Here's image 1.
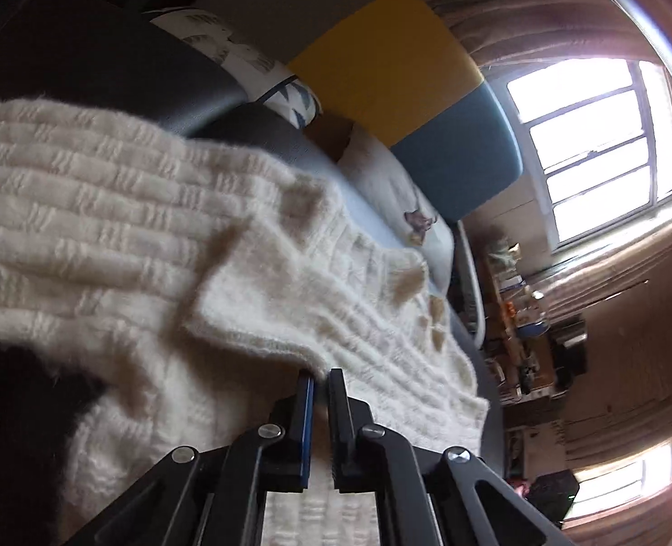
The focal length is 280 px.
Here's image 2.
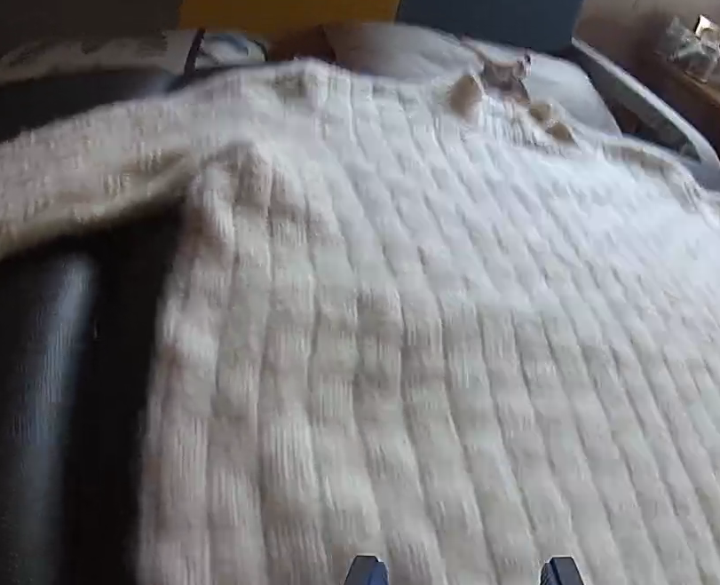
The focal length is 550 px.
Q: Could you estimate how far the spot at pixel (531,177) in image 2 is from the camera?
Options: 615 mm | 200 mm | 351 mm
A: 351 mm
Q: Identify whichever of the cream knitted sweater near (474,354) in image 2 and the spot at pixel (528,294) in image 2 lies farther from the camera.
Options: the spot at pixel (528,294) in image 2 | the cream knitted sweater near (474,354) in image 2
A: the spot at pixel (528,294) in image 2
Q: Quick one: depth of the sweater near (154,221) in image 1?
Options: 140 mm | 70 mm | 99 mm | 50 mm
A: 99 mm
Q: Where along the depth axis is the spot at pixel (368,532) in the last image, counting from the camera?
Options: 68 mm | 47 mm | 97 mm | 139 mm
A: 139 mm
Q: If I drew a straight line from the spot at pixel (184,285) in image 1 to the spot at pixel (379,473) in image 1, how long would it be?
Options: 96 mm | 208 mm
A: 96 mm
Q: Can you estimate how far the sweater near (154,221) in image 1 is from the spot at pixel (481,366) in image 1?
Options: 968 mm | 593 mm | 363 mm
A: 593 mm
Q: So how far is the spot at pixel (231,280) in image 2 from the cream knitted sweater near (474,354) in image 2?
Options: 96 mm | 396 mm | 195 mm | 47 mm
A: 96 mm
